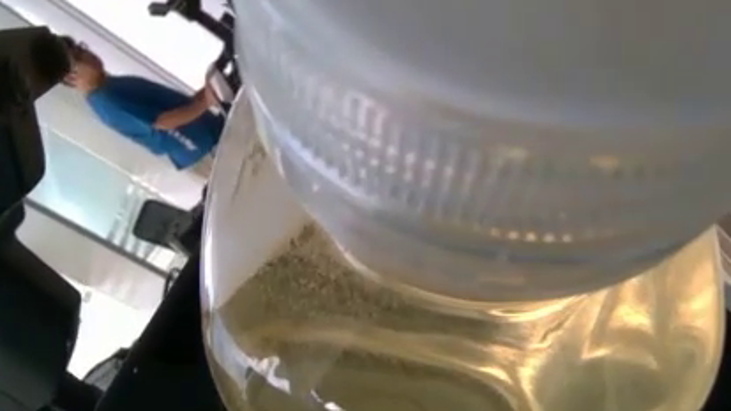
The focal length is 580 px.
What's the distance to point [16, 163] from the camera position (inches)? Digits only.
9.3
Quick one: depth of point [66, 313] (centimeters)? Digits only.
28.3
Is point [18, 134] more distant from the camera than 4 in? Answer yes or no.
yes
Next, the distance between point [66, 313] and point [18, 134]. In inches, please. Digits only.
3.8
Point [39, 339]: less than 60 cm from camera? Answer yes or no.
yes
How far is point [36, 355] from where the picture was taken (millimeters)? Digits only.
272
